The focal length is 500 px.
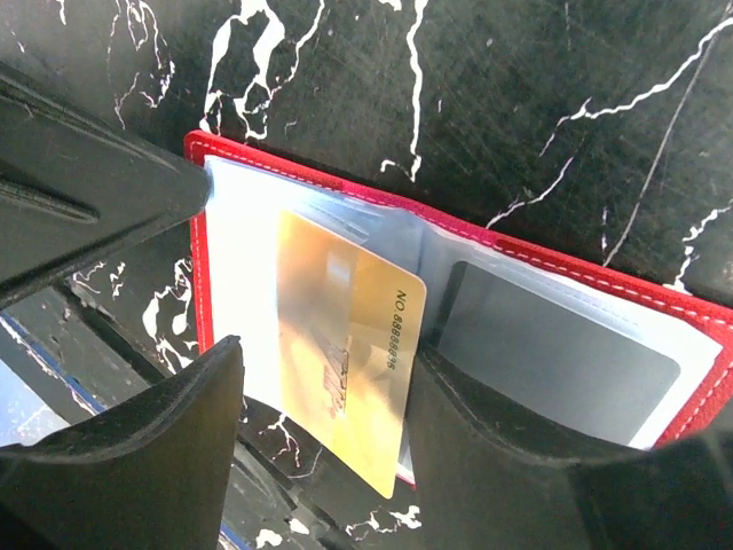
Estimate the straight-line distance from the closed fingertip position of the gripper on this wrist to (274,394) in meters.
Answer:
0.053

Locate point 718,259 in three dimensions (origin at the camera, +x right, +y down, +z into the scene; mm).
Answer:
(73, -3, 108)

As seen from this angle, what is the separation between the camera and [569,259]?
12.1 cm

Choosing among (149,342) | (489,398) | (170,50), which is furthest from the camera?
(149,342)

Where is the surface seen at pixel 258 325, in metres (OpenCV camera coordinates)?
(-0.040, 0.019, 0.180)

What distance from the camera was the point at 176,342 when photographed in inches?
8.61

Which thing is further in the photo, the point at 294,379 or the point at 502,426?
the point at 294,379

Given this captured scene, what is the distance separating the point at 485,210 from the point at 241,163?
0.252 feet

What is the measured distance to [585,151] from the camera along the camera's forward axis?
0.110 meters

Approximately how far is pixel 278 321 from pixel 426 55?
95 millimetres

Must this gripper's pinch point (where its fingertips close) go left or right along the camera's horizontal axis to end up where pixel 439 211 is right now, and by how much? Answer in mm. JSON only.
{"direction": "right", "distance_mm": 33}

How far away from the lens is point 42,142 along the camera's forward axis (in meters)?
0.113

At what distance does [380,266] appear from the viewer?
128 mm

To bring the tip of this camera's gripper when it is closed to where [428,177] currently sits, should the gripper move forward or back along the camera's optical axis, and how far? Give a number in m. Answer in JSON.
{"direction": "back", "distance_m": 0.020}

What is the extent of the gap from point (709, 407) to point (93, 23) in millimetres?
208

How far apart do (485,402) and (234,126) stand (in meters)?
0.109

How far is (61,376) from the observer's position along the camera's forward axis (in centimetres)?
29.8

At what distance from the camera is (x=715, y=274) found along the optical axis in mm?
110

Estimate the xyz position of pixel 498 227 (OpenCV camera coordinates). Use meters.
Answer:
(0.033, -0.012, 0.126)

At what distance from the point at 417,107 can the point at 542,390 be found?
0.083 m

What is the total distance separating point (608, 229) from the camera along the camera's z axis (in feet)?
0.378

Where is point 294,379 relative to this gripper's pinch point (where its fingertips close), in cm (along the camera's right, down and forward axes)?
(-1.2, 1.6, 2.5)

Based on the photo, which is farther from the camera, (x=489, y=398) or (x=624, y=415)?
(x=624, y=415)

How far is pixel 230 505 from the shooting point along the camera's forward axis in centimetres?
27.5

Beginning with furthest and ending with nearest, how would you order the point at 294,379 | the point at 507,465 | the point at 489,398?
the point at 294,379
the point at 489,398
the point at 507,465
